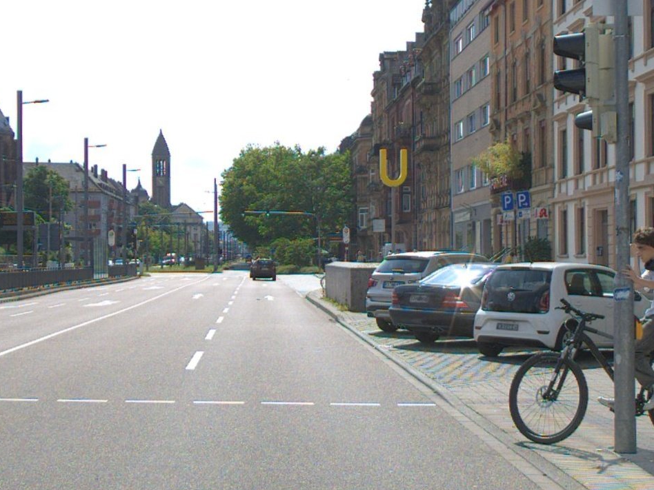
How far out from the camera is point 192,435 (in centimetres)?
930

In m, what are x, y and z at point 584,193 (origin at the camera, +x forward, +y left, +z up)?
(46.25, -10.65, 2.03)

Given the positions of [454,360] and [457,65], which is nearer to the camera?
[454,360]

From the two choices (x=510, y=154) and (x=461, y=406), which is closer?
(x=461, y=406)

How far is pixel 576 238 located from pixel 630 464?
136ft

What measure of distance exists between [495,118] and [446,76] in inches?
677

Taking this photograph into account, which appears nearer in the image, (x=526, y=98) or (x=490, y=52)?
(x=526, y=98)

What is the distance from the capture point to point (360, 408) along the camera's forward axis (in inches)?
454

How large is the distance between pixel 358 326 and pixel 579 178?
25344 millimetres

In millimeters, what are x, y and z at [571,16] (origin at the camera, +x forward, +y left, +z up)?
(48975, -10740, 9544)

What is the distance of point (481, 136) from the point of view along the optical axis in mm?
68045

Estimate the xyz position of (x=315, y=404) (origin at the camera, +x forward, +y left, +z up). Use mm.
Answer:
(11668, 120, -1589)

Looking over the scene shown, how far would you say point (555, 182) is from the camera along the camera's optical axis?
51.7 meters

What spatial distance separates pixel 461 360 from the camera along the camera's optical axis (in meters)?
16.8

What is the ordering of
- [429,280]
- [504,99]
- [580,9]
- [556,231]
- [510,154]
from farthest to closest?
[504,99] > [510,154] > [556,231] > [580,9] > [429,280]

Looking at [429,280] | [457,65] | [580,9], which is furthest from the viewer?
[457,65]

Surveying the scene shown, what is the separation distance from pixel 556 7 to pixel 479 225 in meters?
19.9

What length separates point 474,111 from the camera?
69928 millimetres

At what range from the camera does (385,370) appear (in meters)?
15.5

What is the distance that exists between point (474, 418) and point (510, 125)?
50.7 meters

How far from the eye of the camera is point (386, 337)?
21892mm

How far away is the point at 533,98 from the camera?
181ft

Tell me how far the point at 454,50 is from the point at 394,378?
65189 millimetres
